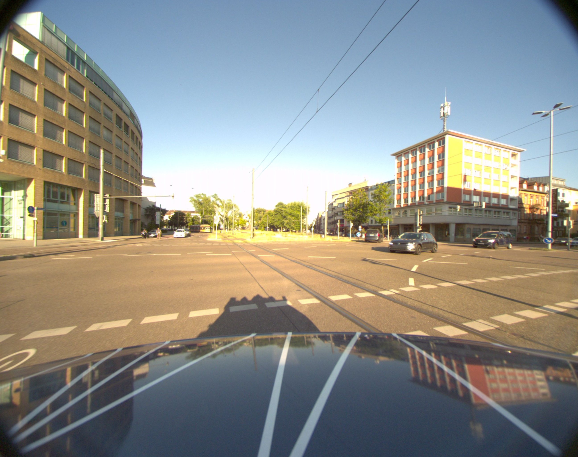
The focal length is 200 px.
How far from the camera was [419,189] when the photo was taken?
47.7 metres

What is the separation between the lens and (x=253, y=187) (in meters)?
32.1

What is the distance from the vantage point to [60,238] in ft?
84.4

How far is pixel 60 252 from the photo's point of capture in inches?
541

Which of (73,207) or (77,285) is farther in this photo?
(73,207)

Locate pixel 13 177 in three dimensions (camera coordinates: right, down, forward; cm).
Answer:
(-2979, -569, 2187)

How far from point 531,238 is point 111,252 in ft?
271

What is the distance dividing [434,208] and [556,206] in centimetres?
4505

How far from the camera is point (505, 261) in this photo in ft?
38.9

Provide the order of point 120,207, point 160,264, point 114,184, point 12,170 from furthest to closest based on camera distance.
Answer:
point 120,207, point 114,184, point 12,170, point 160,264

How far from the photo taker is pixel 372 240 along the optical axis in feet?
81.7

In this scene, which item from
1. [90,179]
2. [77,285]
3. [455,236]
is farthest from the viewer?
[455,236]

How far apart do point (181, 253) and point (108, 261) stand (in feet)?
12.0

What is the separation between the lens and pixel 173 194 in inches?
1148

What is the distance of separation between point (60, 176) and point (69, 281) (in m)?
29.1

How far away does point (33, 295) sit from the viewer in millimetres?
5150

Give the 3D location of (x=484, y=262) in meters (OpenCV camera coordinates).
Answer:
(10.64, 1.72, 11.10)

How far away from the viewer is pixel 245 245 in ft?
68.4

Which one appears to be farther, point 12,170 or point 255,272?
point 12,170

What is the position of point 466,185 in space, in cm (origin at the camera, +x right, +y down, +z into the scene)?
(3829, -969, 4408)

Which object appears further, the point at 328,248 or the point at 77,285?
the point at 328,248

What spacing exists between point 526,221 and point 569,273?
65516mm

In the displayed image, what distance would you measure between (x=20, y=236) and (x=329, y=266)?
36349 mm
